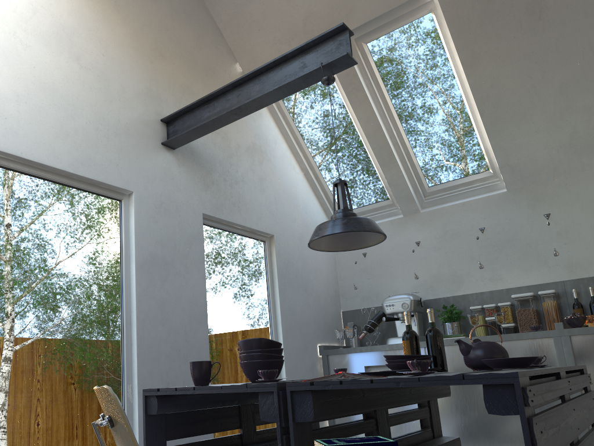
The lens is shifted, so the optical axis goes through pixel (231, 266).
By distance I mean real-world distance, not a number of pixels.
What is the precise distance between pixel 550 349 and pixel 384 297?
5.57 feet

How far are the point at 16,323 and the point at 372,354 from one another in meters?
3.14

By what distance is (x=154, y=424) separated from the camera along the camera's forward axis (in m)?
2.36

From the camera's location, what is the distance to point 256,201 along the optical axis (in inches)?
184

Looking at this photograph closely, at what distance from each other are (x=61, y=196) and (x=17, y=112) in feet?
1.78

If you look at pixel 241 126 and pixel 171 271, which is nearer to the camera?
pixel 171 271

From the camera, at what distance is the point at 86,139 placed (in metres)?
3.31

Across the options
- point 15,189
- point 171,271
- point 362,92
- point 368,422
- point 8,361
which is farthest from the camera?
point 362,92

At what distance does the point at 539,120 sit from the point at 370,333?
2326 millimetres

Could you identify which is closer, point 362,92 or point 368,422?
point 368,422

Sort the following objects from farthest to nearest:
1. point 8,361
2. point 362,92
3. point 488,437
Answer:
point 362,92 → point 488,437 → point 8,361

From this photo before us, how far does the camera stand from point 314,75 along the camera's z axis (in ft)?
10.1

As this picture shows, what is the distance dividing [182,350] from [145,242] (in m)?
0.81

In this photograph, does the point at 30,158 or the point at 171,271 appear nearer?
the point at 30,158

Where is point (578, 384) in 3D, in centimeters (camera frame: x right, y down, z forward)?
(144, 50, 213)

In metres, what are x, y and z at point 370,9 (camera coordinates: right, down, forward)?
(1.14, -2.09, 4.13)

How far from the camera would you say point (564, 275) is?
4255 millimetres

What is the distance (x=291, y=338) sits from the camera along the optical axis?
15.4 ft

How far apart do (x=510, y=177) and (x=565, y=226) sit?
62cm

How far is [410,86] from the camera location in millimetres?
4560

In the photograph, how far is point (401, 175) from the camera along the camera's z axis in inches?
195

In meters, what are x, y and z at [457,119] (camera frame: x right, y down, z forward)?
(2.03, -1.32, 4.57)

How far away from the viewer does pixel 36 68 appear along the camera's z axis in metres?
3.12
